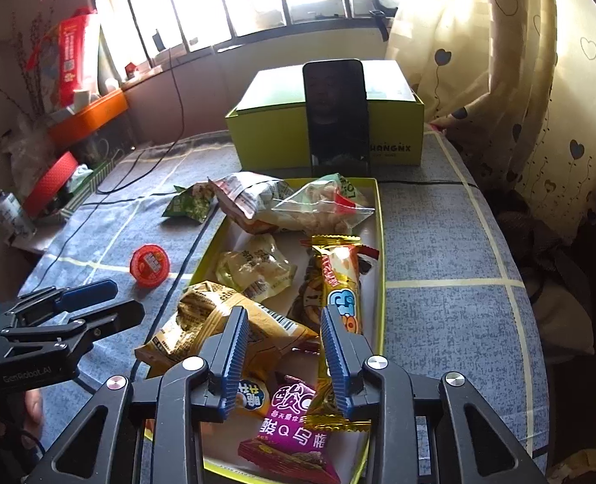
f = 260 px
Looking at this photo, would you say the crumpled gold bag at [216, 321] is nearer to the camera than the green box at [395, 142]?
Yes.
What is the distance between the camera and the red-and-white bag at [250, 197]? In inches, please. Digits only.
8.6
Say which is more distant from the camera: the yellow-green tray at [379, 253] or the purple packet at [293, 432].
yellow-green tray
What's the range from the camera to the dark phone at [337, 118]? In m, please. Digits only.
0.296
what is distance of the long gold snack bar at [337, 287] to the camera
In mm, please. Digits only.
157
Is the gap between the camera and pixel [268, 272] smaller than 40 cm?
Yes.
